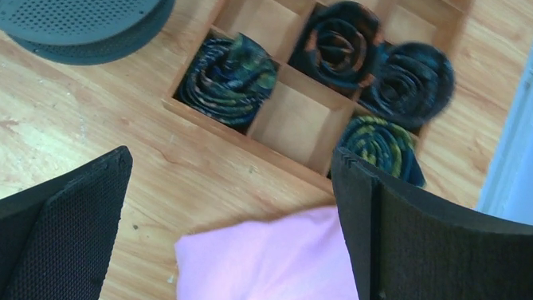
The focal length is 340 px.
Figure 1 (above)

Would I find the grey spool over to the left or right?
left
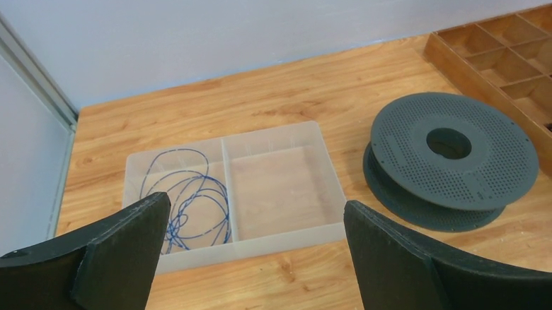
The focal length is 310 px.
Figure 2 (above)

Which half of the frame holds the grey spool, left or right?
right
